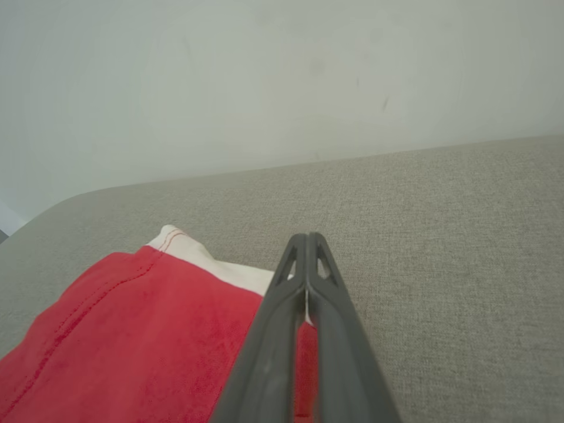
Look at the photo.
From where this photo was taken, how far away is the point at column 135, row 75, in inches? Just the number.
20.0
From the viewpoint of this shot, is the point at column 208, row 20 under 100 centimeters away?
Yes.
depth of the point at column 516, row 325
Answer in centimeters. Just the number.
11.4
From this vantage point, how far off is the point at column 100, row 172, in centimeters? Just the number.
69.2
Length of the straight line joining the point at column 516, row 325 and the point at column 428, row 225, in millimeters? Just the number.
81
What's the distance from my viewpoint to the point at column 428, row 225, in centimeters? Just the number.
18.2
